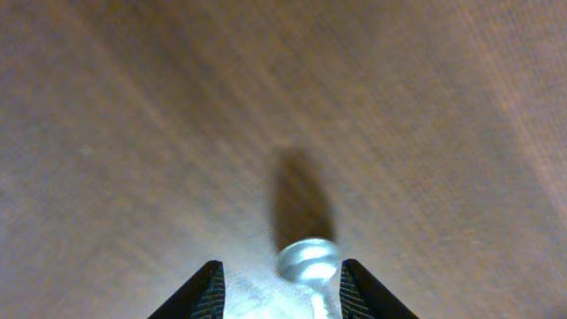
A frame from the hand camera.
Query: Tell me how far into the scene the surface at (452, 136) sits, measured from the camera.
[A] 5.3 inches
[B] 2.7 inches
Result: [A] 5.3 inches
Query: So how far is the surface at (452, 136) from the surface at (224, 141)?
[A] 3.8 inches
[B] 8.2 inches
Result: [A] 3.8 inches
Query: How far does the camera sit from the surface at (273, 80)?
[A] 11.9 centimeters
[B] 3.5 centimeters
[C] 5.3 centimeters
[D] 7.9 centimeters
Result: [A] 11.9 centimeters
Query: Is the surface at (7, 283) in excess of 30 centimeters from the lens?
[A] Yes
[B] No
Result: [B] No
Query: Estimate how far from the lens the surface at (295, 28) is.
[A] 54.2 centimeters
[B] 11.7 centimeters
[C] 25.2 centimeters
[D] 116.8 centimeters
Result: [B] 11.7 centimeters
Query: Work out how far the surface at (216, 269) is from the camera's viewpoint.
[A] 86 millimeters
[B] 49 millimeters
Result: [A] 86 millimeters
